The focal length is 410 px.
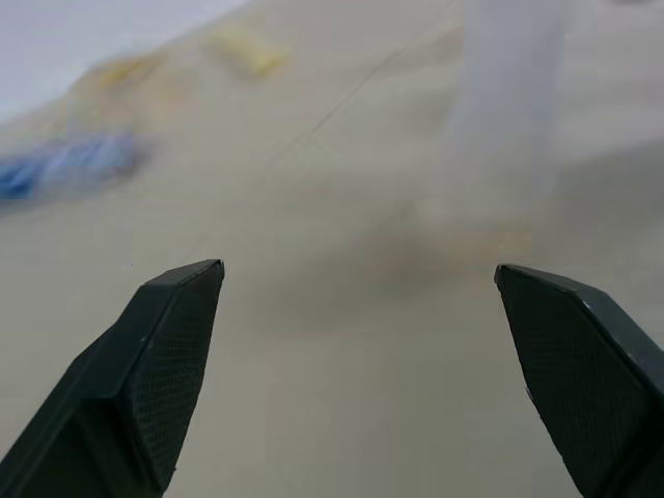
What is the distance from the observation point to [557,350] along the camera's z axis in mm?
75

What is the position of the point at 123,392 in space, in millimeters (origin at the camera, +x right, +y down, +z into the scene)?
(-29, 20, 56)

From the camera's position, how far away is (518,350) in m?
0.09

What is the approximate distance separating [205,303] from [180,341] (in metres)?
0.02

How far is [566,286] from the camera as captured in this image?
76 millimetres

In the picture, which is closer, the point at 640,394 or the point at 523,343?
the point at 640,394

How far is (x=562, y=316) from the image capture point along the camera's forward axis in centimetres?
7.4

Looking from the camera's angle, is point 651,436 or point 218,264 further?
point 218,264

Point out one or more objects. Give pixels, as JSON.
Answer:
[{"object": "bottle", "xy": [505, 114]}]

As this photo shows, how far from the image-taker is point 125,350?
61 mm

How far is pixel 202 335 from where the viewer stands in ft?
0.28

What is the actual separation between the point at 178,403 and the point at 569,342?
7.1cm

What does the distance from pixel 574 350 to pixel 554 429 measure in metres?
0.02

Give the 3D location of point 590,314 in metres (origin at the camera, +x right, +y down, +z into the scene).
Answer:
(0.044, 0.012, 0.068)

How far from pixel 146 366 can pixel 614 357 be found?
72 millimetres

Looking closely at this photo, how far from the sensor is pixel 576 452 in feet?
0.23

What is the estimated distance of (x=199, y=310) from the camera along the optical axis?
0.276 feet

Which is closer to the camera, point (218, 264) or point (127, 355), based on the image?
point (127, 355)
